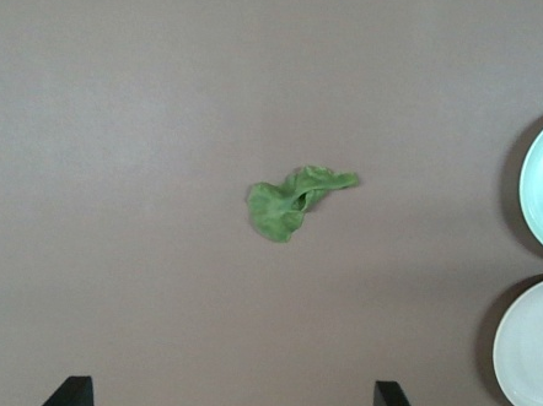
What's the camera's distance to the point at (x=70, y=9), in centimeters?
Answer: Roughly 57.9 cm.
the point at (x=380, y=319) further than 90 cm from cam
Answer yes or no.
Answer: no
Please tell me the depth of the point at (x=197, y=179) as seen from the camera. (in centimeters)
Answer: Maybe 59.5 cm.
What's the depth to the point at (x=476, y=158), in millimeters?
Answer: Roughly 592 mm.
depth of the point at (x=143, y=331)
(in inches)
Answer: 24.1 in or so.
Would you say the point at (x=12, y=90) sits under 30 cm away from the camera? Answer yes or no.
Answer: no
